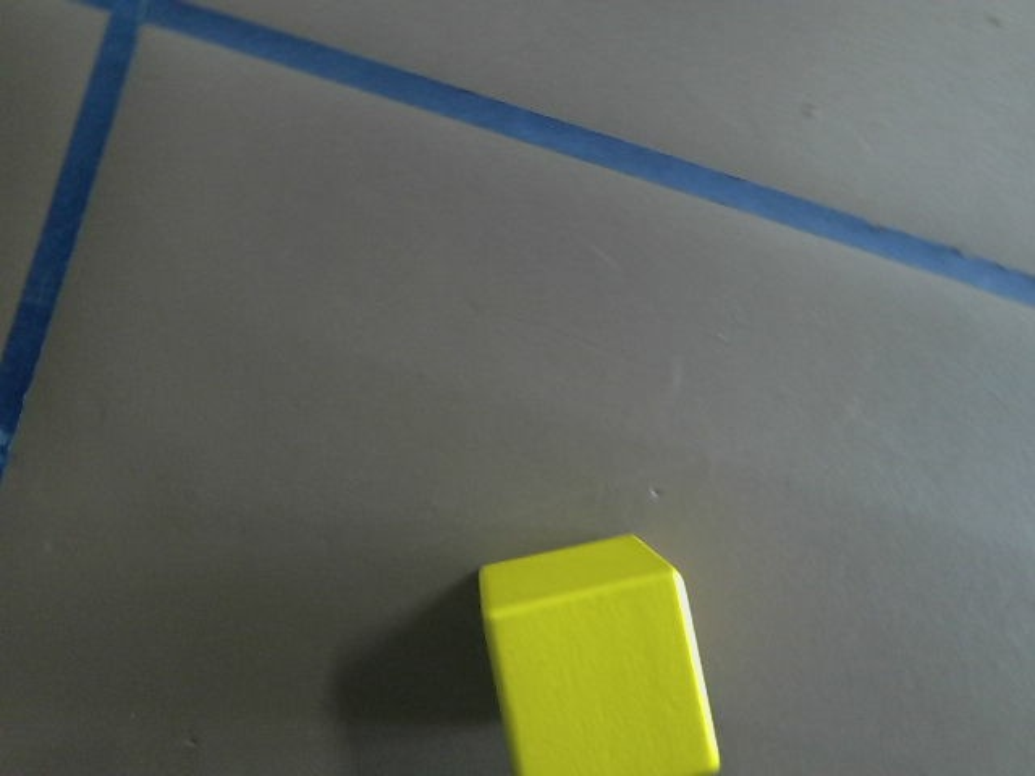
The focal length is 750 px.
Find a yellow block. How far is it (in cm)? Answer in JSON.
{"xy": [587, 621], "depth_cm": 18.0}
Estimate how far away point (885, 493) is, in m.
0.238
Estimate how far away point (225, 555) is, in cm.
21.8
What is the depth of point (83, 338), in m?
0.216
